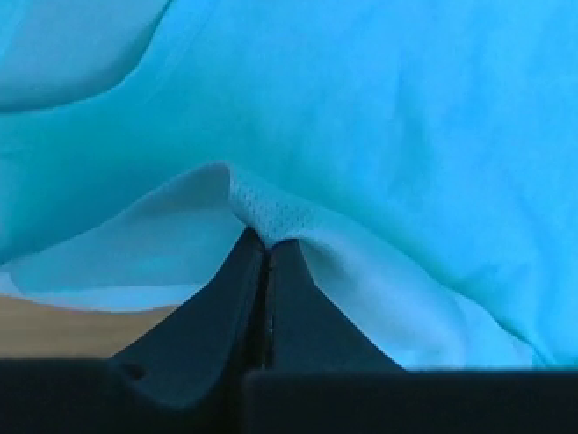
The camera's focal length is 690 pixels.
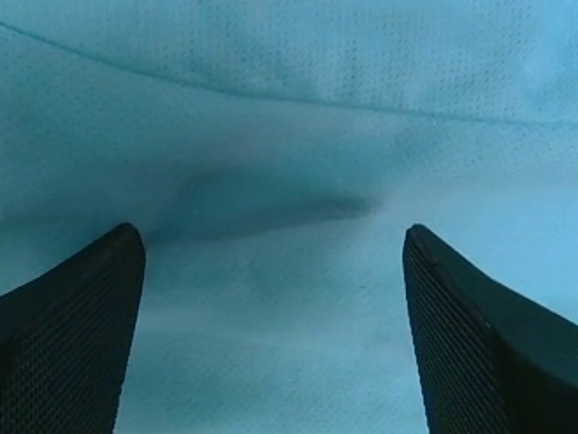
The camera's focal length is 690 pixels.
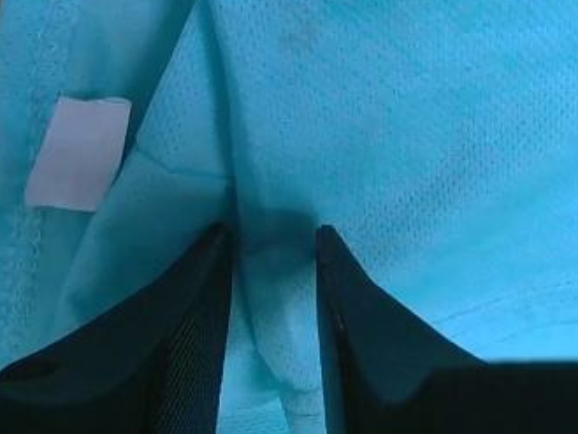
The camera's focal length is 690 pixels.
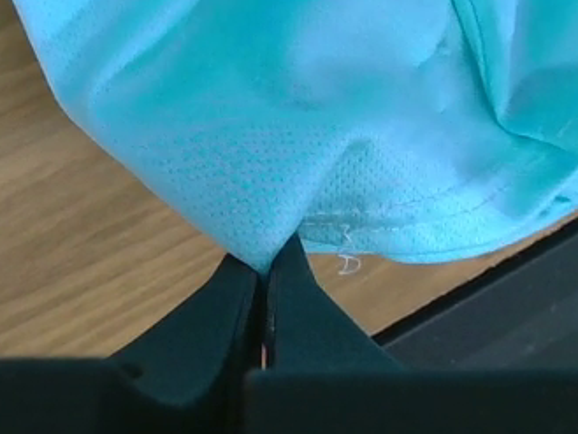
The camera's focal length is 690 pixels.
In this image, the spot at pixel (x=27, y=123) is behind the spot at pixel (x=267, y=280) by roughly 6 centimetres.
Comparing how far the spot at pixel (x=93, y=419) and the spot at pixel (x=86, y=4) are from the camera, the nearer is the spot at pixel (x=93, y=419).
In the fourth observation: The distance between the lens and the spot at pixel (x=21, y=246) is 20 centimetres.
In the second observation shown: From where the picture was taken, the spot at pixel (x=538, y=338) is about 9 centimetres away.
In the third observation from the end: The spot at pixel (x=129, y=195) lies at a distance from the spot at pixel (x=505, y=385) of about 10 centimetres.
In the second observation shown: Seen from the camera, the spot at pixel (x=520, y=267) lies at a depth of 19 centimetres.
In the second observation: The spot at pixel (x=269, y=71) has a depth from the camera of 14 centimetres.
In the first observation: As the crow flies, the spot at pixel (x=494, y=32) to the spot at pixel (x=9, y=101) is 20 centimetres.
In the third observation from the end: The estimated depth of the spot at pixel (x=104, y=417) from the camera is 12 centimetres.
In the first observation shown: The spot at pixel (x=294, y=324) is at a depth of 9 centimetres.
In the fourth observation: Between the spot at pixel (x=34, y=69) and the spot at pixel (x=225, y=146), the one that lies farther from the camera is the spot at pixel (x=34, y=69).
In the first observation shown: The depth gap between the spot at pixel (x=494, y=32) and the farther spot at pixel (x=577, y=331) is 7 centimetres.
